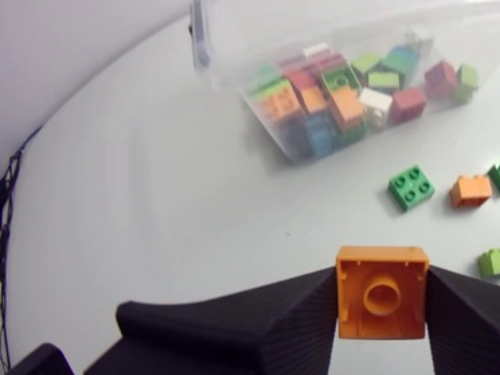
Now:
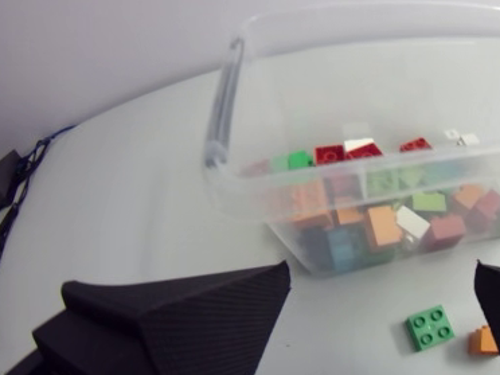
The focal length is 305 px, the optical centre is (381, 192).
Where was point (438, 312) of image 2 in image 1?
[416, 171]
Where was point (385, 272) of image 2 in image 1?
[361, 148]
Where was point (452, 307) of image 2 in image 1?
[427, 166]
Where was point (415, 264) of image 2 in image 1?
[387, 137]
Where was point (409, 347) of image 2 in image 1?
[396, 209]
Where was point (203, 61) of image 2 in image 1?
[154, 19]
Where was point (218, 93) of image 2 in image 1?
[193, 14]
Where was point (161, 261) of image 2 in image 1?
[158, 199]
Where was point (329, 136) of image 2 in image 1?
[289, 44]
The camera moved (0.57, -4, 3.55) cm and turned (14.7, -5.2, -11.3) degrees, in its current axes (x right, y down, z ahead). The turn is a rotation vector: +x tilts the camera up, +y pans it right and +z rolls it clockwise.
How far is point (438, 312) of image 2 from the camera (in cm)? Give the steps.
In image 1: (416, 171)
Lens distortion: too large to triangulate
Estimated depth ~ 24.2 cm
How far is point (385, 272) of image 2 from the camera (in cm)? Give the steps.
In image 1: (361, 148)
Lens distortion: small
Corrected for the turn = (361, 148) rotated by (-14.7, 5.2, 11.3) degrees = (390, 226)
Parallax in y = 226 - 272 = -46 px
Pixels from centre = 226 - 192 = 34 px
Depth = (focal length * move down - pixels from centre * move ahead) / parallax = (305 * (-4) - 34 * 3.55) / (-46) = (-1220 - 120.7) / (-46) = -1340.7 / (-46) = 29.1 cm
